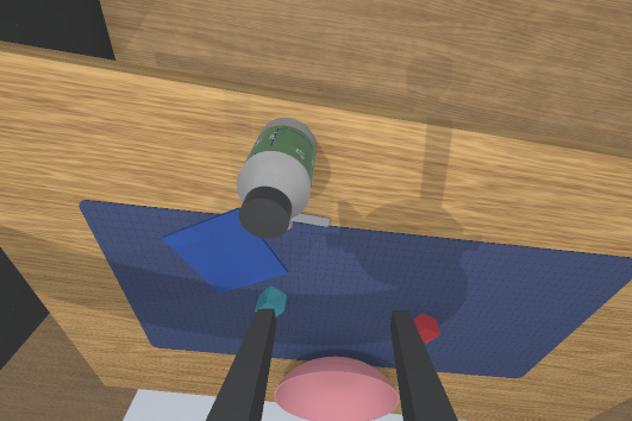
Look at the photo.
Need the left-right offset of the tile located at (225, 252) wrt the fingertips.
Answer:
left by 11.8 cm
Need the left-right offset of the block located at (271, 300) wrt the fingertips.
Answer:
left by 7.3 cm
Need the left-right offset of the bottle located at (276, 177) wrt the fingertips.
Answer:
left by 3.5 cm
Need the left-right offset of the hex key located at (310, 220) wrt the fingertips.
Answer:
left by 2.4 cm
